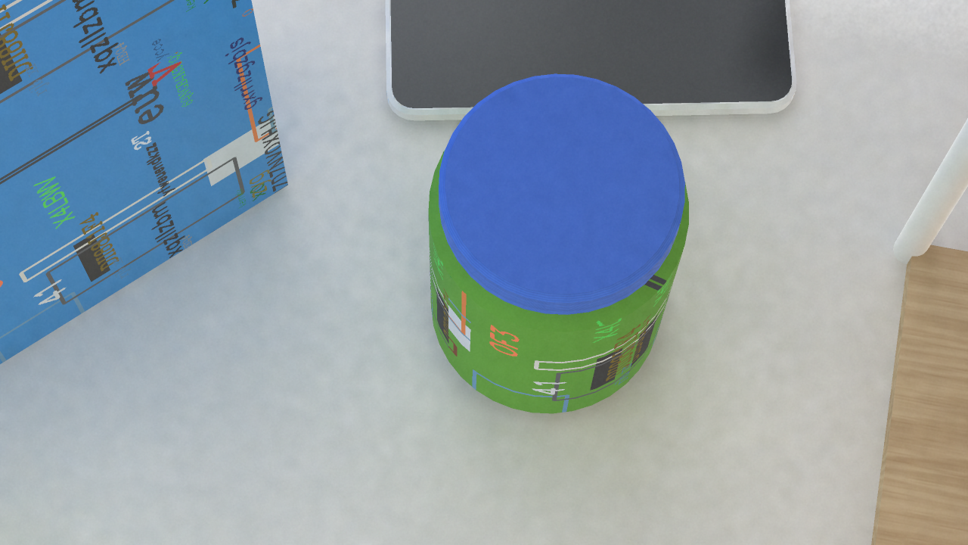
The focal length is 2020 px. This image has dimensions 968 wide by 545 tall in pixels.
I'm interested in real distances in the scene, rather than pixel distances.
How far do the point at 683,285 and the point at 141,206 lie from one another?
19.4 cm

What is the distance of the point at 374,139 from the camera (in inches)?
29.15

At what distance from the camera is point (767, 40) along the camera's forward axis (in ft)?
2.45

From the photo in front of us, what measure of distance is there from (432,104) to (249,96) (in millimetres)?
102

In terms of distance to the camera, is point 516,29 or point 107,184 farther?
point 516,29

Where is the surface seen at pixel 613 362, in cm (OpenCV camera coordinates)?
(4.3, 3.0, 66.2)

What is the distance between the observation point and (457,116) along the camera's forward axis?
739 mm

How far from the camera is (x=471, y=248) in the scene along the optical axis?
60.2 cm

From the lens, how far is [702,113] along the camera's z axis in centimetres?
74.3

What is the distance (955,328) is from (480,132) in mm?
202

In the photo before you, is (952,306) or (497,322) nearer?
(497,322)

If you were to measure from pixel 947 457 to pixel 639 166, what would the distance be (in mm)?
169

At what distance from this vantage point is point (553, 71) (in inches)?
29.21

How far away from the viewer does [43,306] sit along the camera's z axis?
69.0 centimetres

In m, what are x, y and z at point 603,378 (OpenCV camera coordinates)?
(0.040, 0.036, 0.675)

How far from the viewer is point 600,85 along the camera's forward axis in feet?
2.04

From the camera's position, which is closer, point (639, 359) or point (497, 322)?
point (497, 322)
